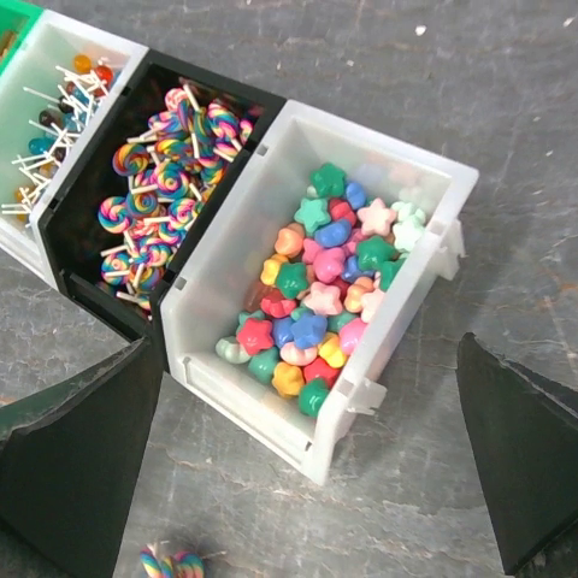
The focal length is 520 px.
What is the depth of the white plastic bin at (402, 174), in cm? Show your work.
True span ~ 18.5 cm
Edges: (230, 418), (400, 142)
Span in pixels = sqrt((400 - 230)**2 + (418 - 142)**2) = 324 px
Distance = focal length * true span / span in pixels = 520 * 18.5 / 324 = 29.7 cm
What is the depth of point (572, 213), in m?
0.309
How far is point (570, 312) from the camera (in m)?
0.295
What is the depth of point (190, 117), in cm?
35.0
